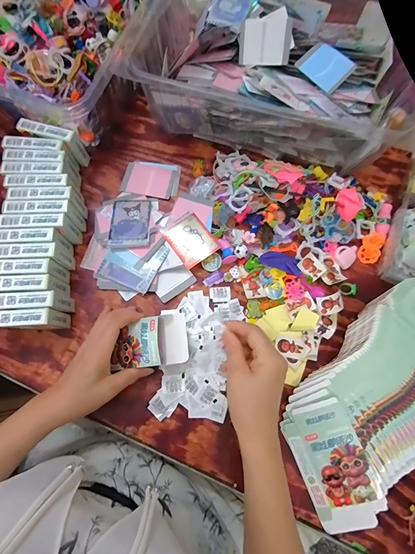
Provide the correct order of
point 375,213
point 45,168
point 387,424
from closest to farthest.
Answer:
point 387,424
point 45,168
point 375,213

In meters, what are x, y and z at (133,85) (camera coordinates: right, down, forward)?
(-0.140, -0.361, 0.534)

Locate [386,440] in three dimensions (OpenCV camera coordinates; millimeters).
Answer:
(220, 201, 348)

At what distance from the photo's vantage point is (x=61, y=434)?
0.424 meters

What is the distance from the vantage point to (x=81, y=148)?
0.477 metres

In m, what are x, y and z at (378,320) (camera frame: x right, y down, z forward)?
(0.225, 0.058, 0.372)

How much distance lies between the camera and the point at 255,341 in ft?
1.047

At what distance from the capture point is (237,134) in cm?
49.5

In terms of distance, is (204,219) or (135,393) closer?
(135,393)

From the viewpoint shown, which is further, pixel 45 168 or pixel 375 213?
pixel 375 213

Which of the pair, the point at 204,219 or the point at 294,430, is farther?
the point at 204,219

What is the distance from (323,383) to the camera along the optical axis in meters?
0.373

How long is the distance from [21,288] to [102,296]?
0.348 feet

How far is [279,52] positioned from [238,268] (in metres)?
0.395

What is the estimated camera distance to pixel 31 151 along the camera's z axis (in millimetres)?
436

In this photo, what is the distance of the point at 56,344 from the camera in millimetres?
414

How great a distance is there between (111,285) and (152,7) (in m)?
0.446

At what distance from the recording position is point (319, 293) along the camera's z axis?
439 mm

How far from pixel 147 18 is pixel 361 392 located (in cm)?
63.6

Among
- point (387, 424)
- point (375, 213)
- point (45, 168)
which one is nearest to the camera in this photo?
point (387, 424)

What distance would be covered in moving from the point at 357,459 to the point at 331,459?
0.095 feet

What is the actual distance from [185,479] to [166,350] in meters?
0.185

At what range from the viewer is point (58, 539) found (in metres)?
0.197
